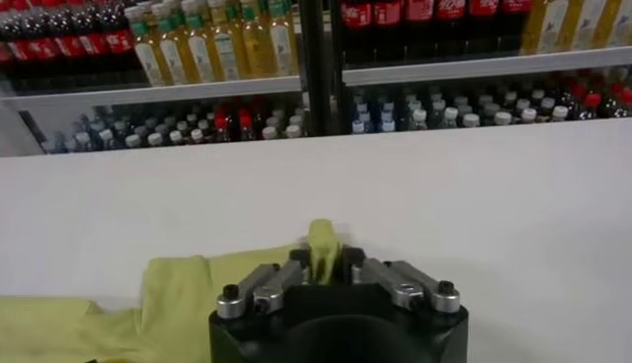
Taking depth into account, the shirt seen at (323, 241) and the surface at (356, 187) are 0.064 meters apart.
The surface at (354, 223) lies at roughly 0.256 meters from the camera.
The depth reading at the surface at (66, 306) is 0.216 meters.
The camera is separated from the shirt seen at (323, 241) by 0.253 meters.
